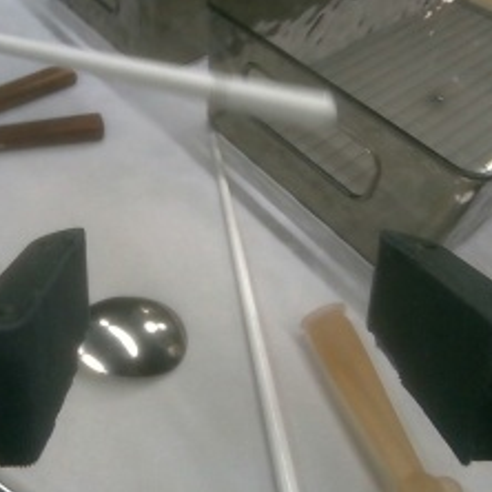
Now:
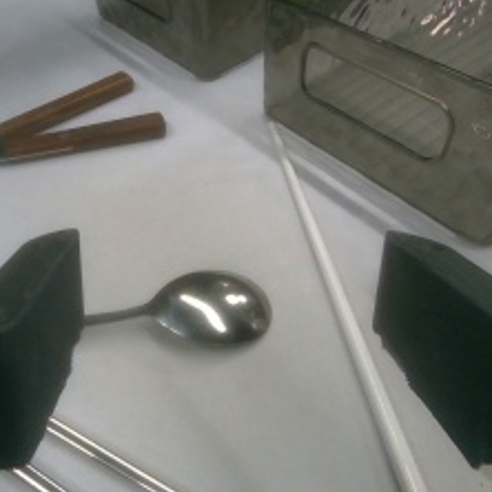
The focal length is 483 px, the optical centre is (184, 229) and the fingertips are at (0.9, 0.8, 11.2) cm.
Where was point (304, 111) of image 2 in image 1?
[244, 126]
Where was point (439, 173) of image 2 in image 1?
[366, 210]
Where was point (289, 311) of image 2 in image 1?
[205, 341]
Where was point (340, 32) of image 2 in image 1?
[278, 57]
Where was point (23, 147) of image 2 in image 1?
out of view
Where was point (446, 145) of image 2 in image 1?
[372, 186]
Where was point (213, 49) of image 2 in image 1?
[160, 47]
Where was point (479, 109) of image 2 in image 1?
[403, 158]
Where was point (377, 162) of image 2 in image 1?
[310, 190]
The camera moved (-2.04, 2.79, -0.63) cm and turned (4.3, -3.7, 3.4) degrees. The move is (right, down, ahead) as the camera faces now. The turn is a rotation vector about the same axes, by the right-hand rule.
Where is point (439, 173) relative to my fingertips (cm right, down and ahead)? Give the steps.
In image 1: (366, 210)
Lens distortion: small
Without the rotation = (366, 210) rotated by (-4.3, 3.7, -3.4) degrees = (402, 234)
Shift in y = 234 - 173 = 61 px
Pixels from centre = 234 - 229 = 5 px
Depth = (focal length * move down - pixels from centre * move ahead) / shift = (483 * 2.79 - 5 * (-0.63)) / 61 = (1347.57 - (-3.15)) / 61 = 1350.72 / 61 = 22.1 cm
Right of the camera = (x - centre x) * depth / focal length = (439 - 184) * 22.1 / 483 = 11.7 cm
Down from the camera = (y - centre y) * depth / focal length = (173 - 229) * 22.1 / 483 = -2.6 cm
From the fingertips = (right, down, depth) - fingertips = (11.7, -2.6, 22.1) - (0.9, 0.8, 11.2) = (10.8, -3.4, 10.9) cm
Is that point where the fingertips would close? no
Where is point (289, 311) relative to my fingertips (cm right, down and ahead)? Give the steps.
In image 1: (205, 341)
Lens distortion: small
Without the rotation = (205, 341) rotated by (-4.3, 3.7, -3.4) degrees = (245, 378)
Shift in y = 378 - 311 = 67 px
Pixels from centre = 378 - 229 = 149 px
Depth = (focal length * move down - pixels from centre * move ahead) / shift = (483 * 2.79 - 149 * (-0.63)) / 67 = (1347.57 - (-93.87)) / 67 = 1441.44 / 67 = 21.5 cm
Right of the camera = (x - centre x) * depth / focal length = (289 - 184) * 21.5 / 483 = 4.7 cm
Down from the camera = (y - centre y) * depth / focal length = (311 - 229) * 21.5 / 483 = 3.7 cm
From the fingertips = (right, down, depth) - fingertips = (4.7, 3.7, 21.5) - (0.9, 0.8, 11.2) = (3.8, 2.9, 10.3) cm
Is that point where the fingertips would close? no
